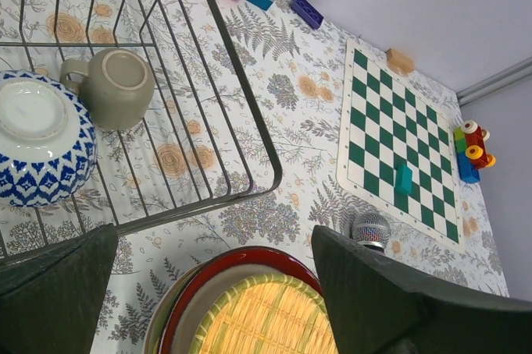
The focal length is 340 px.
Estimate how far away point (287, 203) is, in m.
0.443
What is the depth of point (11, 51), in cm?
32.6
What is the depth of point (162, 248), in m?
0.342
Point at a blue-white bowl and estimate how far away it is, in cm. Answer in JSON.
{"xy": [20, 130], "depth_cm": 23.3}
